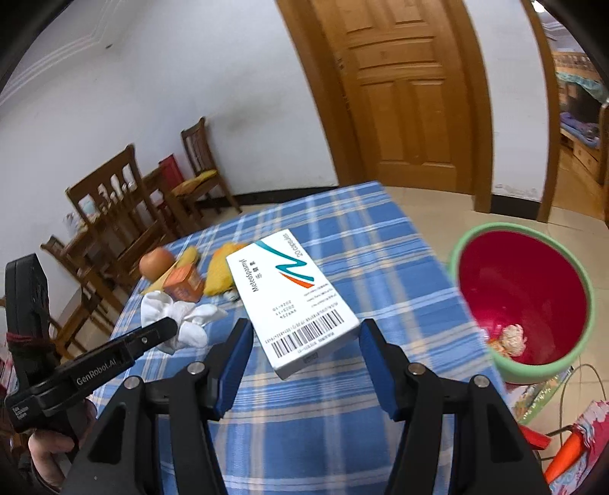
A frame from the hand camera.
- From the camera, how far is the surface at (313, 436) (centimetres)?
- Around 15.0 centimetres
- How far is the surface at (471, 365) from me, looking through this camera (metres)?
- Around 0.147 metres
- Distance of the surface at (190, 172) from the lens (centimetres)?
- Around 198.6 centimetres
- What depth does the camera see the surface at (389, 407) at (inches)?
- Around 2.6 inches
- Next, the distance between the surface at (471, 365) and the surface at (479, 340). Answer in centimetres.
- Around 2.7 centimetres
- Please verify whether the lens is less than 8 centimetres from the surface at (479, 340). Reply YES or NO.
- NO
